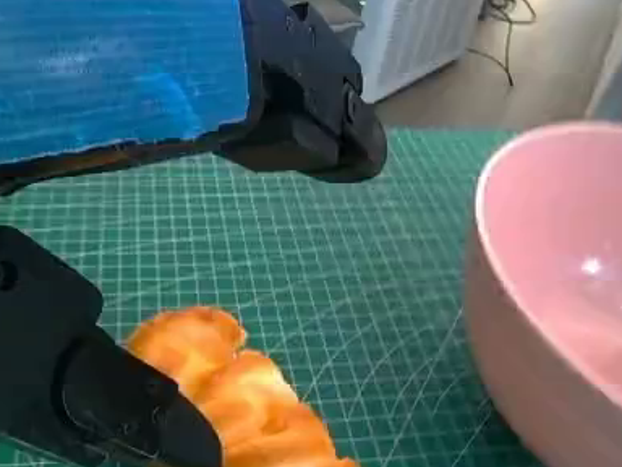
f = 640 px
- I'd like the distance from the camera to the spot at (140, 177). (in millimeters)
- About 386 millimeters.
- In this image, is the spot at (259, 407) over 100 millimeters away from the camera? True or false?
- True.
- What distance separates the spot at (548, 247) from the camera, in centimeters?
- About 31.9 centimeters.
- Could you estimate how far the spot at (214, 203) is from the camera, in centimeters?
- About 37.9 centimeters.
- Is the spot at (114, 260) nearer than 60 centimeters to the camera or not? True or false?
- True.
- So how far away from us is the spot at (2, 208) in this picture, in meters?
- About 0.345 meters.
